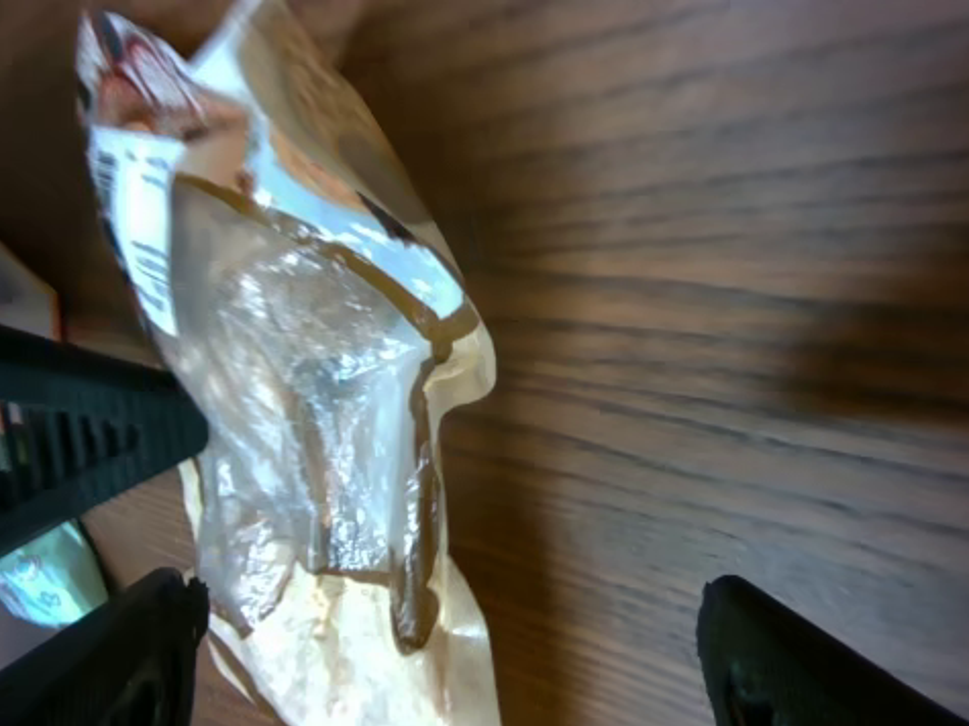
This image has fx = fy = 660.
[request] How much lateral travel brings the tool tip in line with the white barcode sticker at (135, 156)? (Unit: millimetres) Answer in a sentence.
[reply] It comes to 69 mm left.
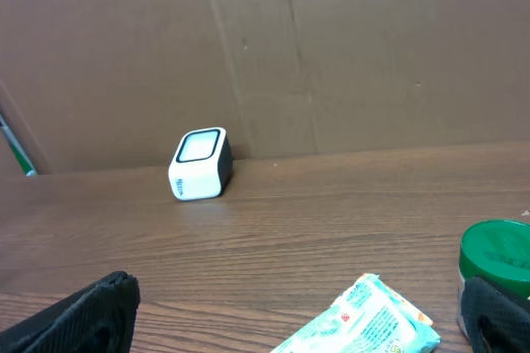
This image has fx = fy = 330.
[request] How much lateral travel brings the tool tip in line with the green-lidded jar at (497, 257)? (Unit: millimetres) Answer in a sentence.
[reply] It comes to 131 mm right.
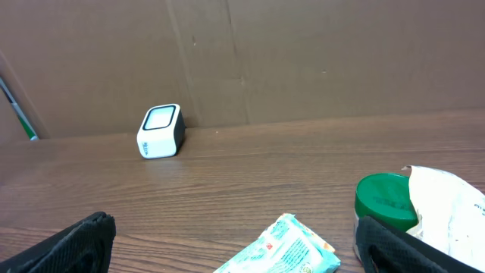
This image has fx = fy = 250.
[request] How much lateral travel brings the tool tip in line with the green-lidded jar at (383, 201)? (Unit: millimetres) Answer in a sentence.
[reply] It comes to 130 mm right.
